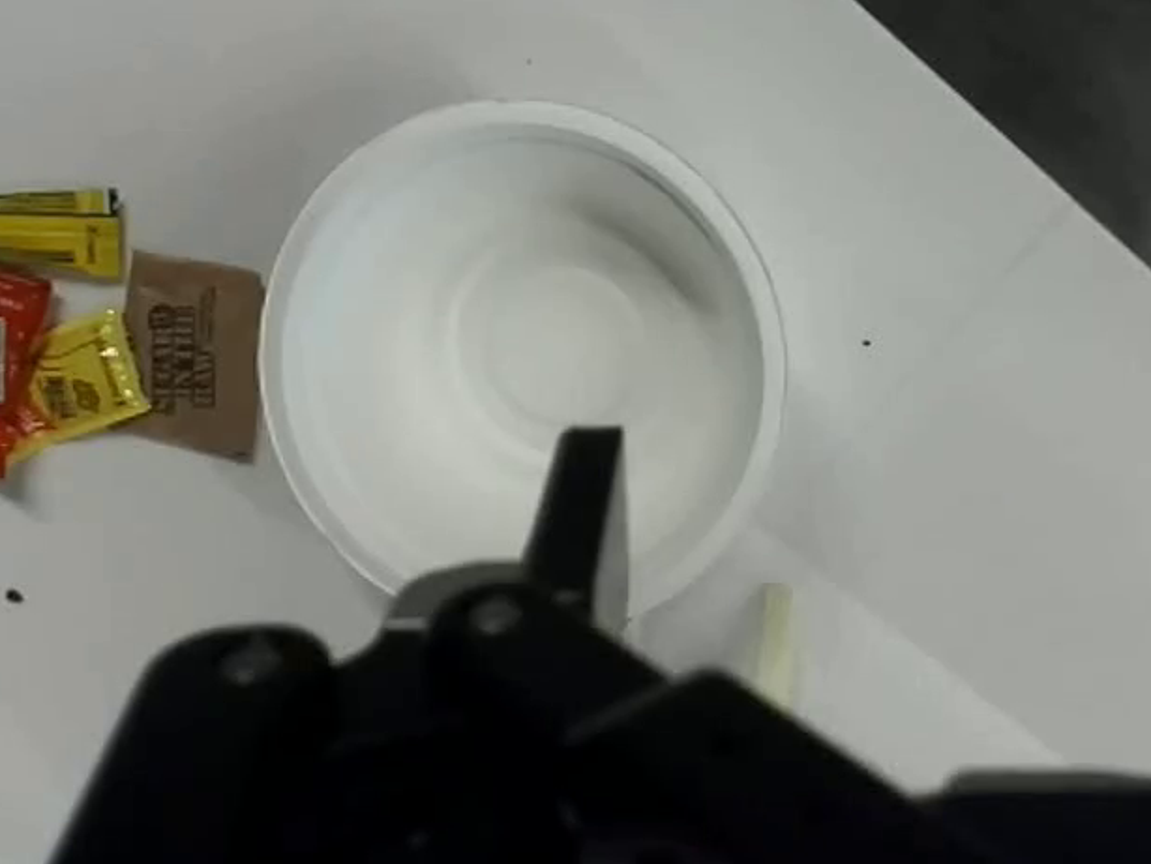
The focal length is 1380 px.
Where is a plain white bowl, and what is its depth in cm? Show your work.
Location: (527, 336)
Edges: (264, 333), (784, 373)
Size in the image = sqrt((784 - 264)**2 + (373 - 333)**2) = 522 px
Actual size ~ 15.3 cm
Distance from the camera = focal length * actual size / size in the image = 1380 * 15.3 / 522 = 40.4 cm
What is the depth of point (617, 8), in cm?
43.7
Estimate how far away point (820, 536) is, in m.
0.445
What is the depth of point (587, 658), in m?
0.110
